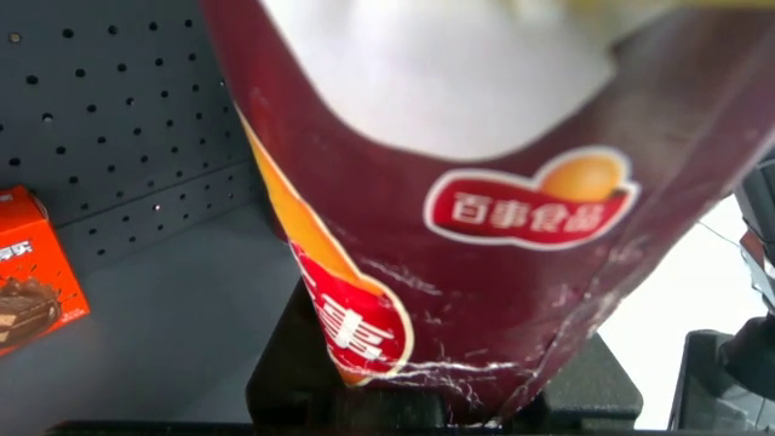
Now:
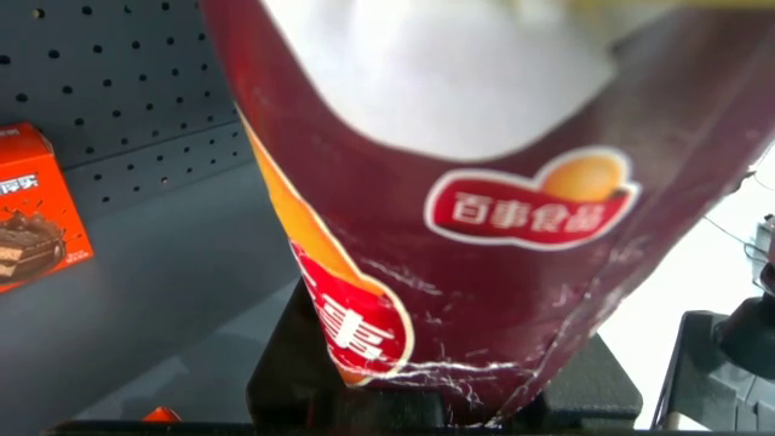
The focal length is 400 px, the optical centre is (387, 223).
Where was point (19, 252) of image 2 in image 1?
[13, 317]
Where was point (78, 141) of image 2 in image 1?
[72, 198]
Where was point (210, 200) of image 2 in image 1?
[207, 245]
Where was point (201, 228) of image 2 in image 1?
[199, 276]
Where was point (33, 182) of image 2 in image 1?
[26, 248]
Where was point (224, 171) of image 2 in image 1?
[221, 214]
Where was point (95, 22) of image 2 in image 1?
[89, 83]
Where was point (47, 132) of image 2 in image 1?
[41, 193]
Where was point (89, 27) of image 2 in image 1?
[82, 88]
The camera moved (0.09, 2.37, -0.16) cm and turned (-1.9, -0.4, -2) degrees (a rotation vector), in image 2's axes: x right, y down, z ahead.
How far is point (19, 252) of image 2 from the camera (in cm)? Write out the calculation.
Same point in image 1: (13, 317)
Lens distortion: small
With the camera's turn undone = (13, 317) rotated by (1.9, 0.4, 2) degrees = (18, 290)
Shift in y = 290 − 252 = 38 px
Pixels from centre = 290 − 223 = 67 px
Depth = (focal length × move down − pixels from centre × move ahead) / shift = (400 × 2.37 − 67 × (-0.16)) / 38 = (948 − (-10.72)) / 38 = 958.72 / 38 = 25.2 cm
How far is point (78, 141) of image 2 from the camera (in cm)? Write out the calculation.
Same point in image 1: (72, 198)
Lens distortion: small
With the camera's turn undone = (72, 198) rotated by (1.9, 0.4, 2) degrees = (77, 174)
Shift in y = 174 − 141 = 33 px
Pixels from centre = 174 − 223 = -49 px
Depth = (focal length × move down − pixels from centre × move ahead) / shift = (400 × 2.37 − (-49) × (-0.16)) / 33 = (948 − 7.84) / 33 = 940.16 / 33 = 28.5 cm
